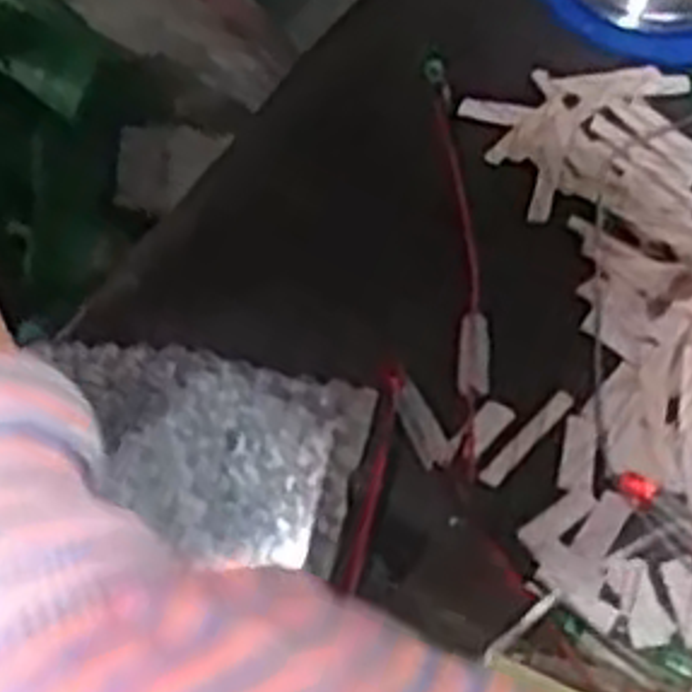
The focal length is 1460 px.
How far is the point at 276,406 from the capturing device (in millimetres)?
308

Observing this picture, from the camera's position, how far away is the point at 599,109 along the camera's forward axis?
38.1 cm

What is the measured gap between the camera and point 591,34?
0.400 metres

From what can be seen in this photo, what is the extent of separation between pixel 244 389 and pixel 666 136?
142 millimetres

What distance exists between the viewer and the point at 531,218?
364 mm

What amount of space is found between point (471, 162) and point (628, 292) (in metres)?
0.055

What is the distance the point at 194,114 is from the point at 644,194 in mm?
662

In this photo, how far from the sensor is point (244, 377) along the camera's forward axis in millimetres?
311

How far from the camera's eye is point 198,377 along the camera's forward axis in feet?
1.014

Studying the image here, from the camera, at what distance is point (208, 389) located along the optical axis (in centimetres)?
30.7

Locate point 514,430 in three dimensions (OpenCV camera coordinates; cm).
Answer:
(3.8, 1.9, 32.7)

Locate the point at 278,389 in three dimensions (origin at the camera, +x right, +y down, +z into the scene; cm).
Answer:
(-1.4, 0.9, 31.1)

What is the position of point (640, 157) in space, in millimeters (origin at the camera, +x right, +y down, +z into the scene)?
(75, -48, 376)

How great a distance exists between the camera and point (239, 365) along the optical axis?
312mm

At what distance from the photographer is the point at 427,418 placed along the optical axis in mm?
324

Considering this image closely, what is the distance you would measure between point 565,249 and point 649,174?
0.110 ft
